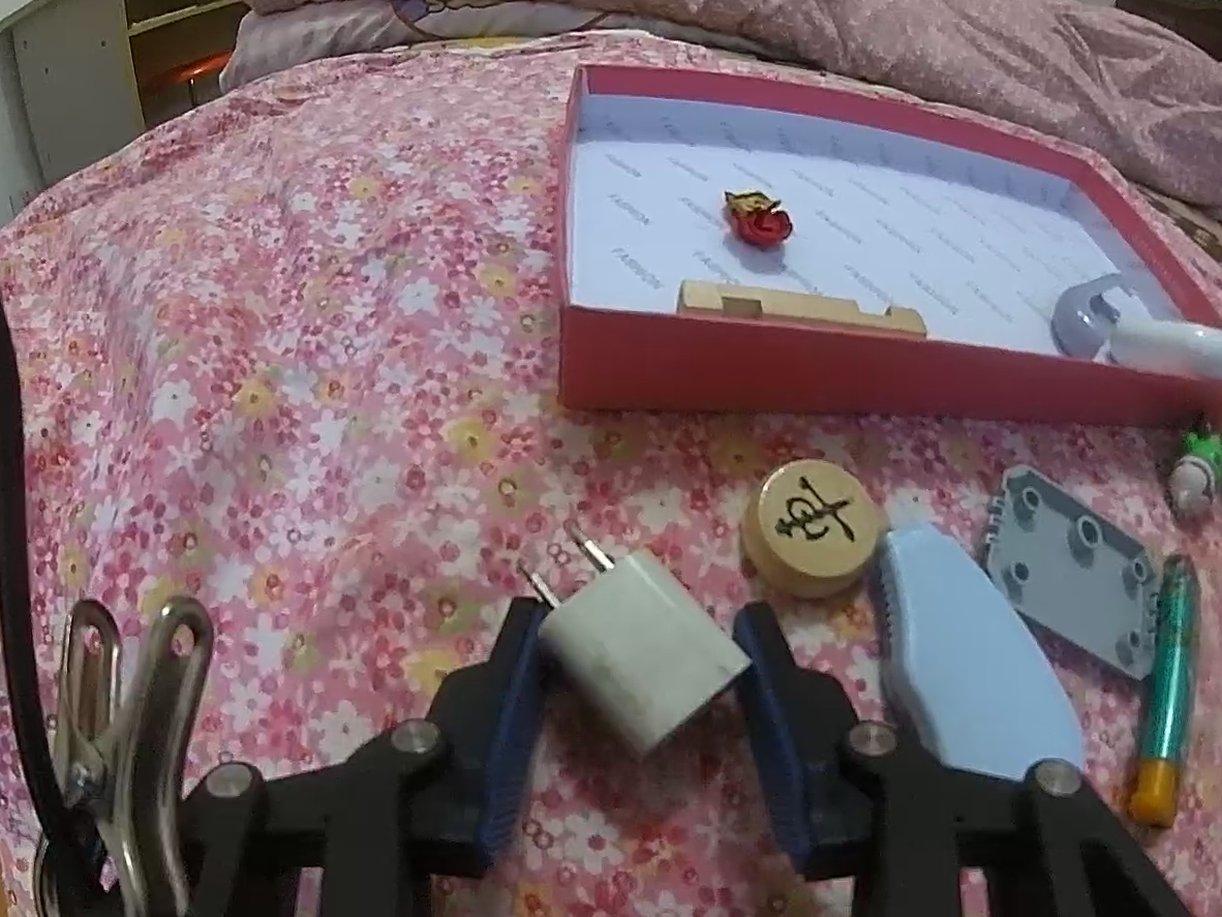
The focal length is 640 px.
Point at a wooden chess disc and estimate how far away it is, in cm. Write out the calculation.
Location: (813, 525)
Edges: (770, 473), (850, 585)
Size in the image = √((850 - 770)² + (585 - 473)²) = 138 px
True size ≈ 3.1 cm
Distance from the camera = focal length · true size / size in the image = 640 · 3.1 / 138 = 14.4 cm
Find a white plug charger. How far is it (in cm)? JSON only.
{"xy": [652, 670], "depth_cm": 9.8}
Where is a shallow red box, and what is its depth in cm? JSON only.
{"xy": [869, 379], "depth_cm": 15.4}
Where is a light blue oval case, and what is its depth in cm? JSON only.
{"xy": [973, 660], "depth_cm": 11.5}
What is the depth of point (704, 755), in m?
0.114
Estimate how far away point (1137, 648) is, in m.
0.124
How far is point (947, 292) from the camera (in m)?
0.208
